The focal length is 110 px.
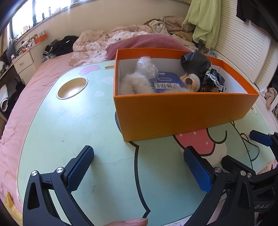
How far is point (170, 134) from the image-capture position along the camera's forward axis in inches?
5.31

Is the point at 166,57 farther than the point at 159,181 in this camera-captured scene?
Yes

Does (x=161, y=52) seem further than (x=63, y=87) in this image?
No

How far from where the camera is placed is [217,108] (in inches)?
4.12

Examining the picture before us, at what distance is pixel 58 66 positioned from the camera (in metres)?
0.668

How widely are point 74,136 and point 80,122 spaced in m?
0.026

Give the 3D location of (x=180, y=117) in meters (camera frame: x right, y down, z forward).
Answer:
(0.044, 0.001, 0.106)

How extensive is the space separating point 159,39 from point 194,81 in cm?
27.8

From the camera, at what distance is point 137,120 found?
9.9cm

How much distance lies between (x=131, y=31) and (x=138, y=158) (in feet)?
4.067

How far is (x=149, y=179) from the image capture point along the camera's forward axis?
104 millimetres

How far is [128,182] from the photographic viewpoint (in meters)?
0.102

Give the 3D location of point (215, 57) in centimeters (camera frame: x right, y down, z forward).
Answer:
(79.6, -60.5, 75.0)

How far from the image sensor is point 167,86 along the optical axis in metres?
0.160

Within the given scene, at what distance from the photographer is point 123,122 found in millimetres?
99

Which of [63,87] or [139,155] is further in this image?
[63,87]

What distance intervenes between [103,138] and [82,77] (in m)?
0.191
